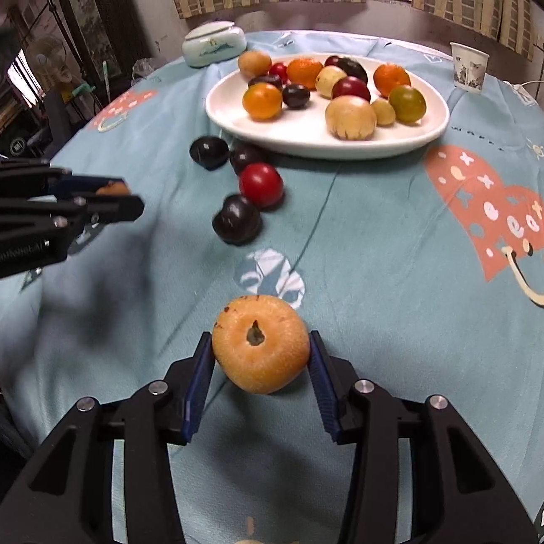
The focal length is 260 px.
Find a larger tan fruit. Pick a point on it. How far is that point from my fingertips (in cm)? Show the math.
Where the fingertips would meet: pixel (264, 344), depth ≈ 12.9 cm
Larger tan fruit: pixel (260, 337), depth ≈ 10.6 cm
Ahead = object depth - fingertip depth = 10.6 - 12.9 = -2.3 cm
Right of the fingertips ≈ -0.2 cm
Down from the fingertips ≈ -1.0 cm
Straight-line distance = sqrt(ahead^2 + right^2 + down^2) = sqrt((-2.3)^2 + (-0.2)^2 + (-1.0)^2) = 2.5 cm
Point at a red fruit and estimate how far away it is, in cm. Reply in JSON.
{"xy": [262, 184], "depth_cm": 16.3}
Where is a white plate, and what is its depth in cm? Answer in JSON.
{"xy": [224, 104], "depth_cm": 23.6}
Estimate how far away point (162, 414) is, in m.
0.067
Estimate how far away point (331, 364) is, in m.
0.091
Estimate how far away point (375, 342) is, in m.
0.126
